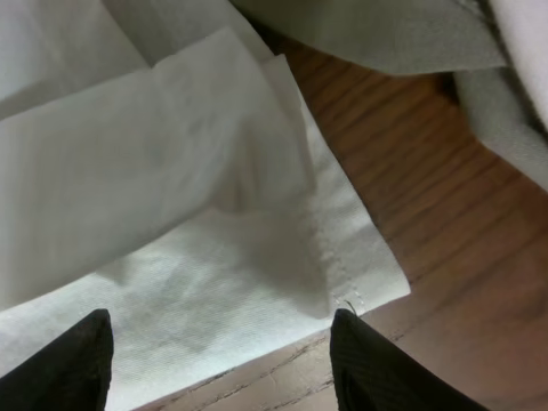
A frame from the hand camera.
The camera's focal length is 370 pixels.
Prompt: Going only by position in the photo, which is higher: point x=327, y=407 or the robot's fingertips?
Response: the robot's fingertips

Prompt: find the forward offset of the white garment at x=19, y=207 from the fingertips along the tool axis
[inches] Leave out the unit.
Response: 1.1

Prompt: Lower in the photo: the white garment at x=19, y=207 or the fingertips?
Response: the fingertips

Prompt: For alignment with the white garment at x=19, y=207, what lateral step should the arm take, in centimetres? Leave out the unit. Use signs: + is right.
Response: -5.9

